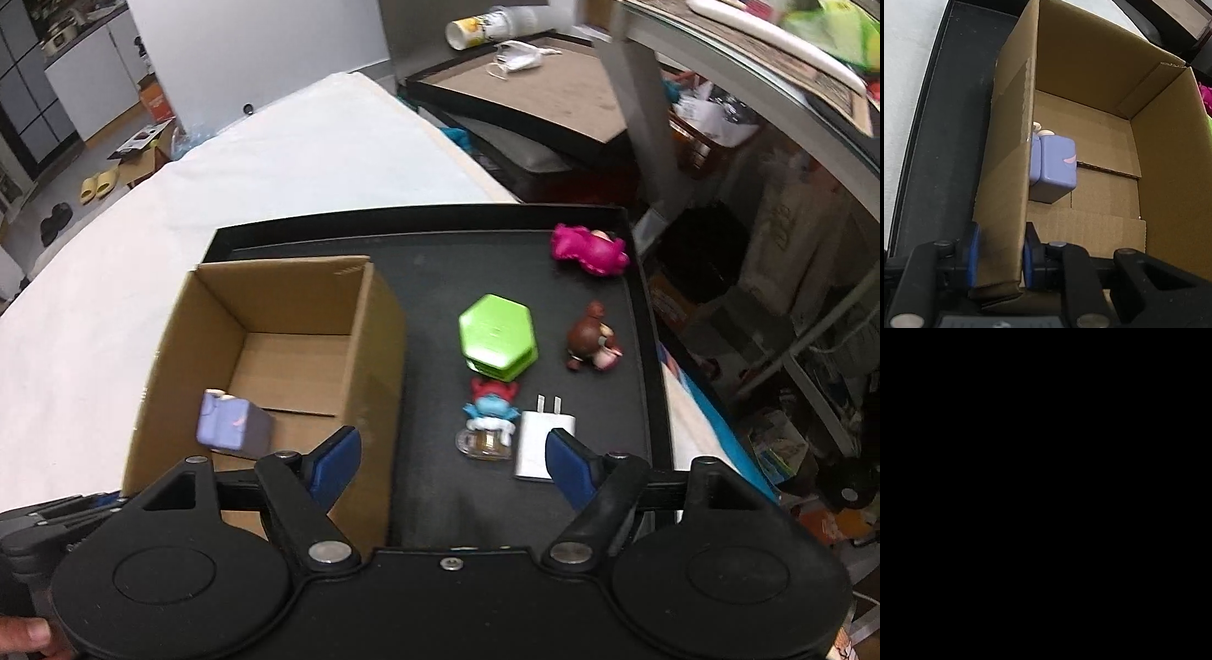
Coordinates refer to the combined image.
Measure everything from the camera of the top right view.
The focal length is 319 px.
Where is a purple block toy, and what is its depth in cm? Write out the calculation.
Location: (1055, 168)
Edges: (1053, 132), (1053, 202)
Apparent size = 202 - 132 = 70 px
Actual size: about 4.9 cm
Depth = focal length * actual size / apparent size = 319 * 4.9 / 70 = 22.3 cm
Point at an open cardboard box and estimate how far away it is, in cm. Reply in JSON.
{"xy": [1174, 160], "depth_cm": 23.3}
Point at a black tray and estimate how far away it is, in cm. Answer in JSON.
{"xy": [944, 126], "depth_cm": 24.6}
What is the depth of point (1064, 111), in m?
0.28
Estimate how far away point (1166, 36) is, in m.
0.51
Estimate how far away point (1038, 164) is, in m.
0.20
